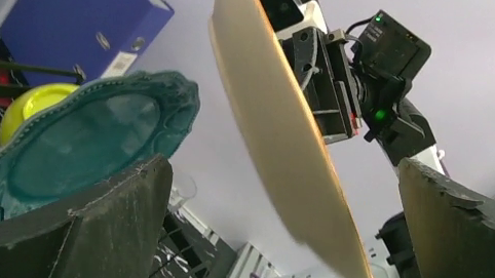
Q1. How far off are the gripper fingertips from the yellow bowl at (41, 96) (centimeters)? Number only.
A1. 32.9

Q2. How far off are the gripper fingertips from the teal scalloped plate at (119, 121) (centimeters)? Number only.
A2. 25.2

